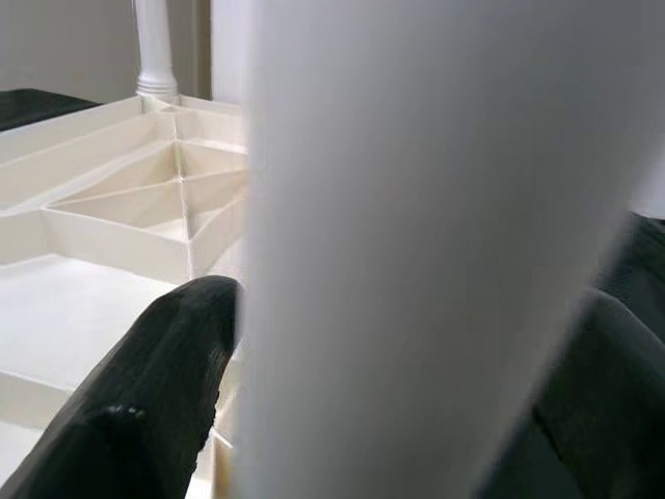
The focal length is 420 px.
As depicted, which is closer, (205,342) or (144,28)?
(205,342)

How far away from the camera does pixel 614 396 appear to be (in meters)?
0.067

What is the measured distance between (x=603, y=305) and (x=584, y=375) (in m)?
0.013

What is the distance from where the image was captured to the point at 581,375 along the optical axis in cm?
7.2

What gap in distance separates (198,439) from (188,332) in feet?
0.064

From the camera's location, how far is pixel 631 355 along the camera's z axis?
66 millimetres

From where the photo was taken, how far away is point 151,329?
6.9cm

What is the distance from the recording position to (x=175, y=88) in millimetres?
519

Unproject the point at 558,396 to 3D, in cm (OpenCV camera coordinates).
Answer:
(4.1, 2.8, 7.6)

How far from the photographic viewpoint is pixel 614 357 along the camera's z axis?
6.8 centimetres

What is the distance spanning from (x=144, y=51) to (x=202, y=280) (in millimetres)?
487

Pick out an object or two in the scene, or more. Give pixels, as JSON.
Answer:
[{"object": "leg", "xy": [415, 209]}]

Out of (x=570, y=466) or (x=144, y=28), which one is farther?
(x=144, y=28)

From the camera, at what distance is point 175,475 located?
0.210 ft

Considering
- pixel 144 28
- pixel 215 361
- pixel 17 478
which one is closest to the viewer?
pixel 17 478

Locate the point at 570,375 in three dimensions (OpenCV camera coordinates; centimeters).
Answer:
(4.2, 2.3, 7.4)

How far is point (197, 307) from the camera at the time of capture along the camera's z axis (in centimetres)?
7.5
